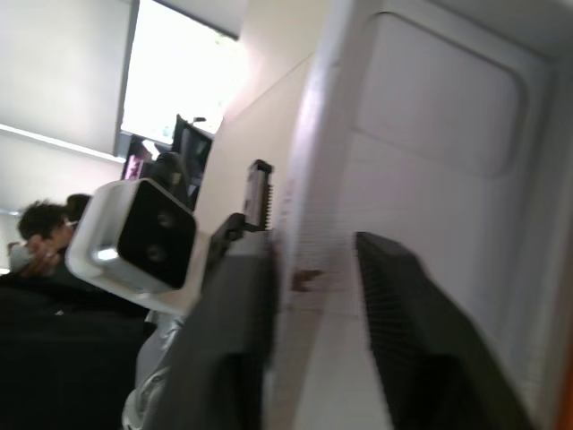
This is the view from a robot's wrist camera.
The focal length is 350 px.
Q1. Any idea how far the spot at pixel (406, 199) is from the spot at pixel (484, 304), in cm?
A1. Estimated: 3.9 cm.

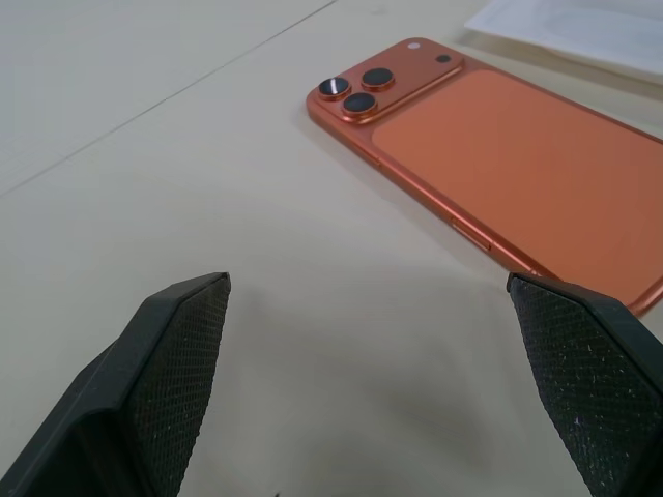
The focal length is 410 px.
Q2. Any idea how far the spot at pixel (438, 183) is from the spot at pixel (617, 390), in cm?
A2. Estimated: 9.5 cm.

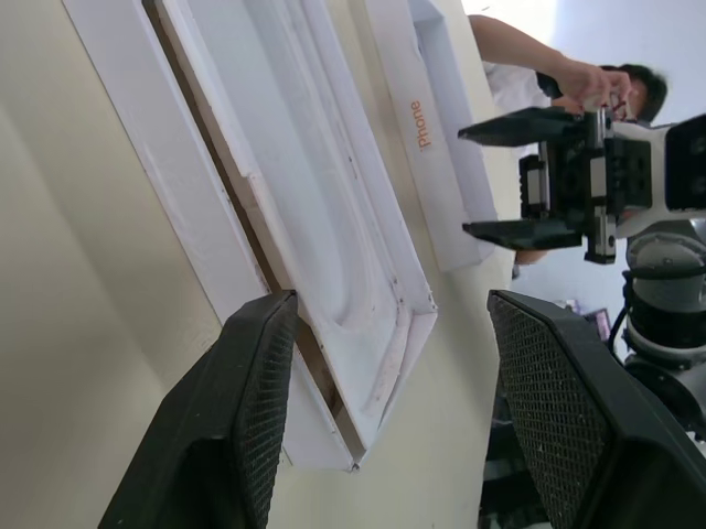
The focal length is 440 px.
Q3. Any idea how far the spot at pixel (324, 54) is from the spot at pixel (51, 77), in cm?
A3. Estimated: 12.0 cm.

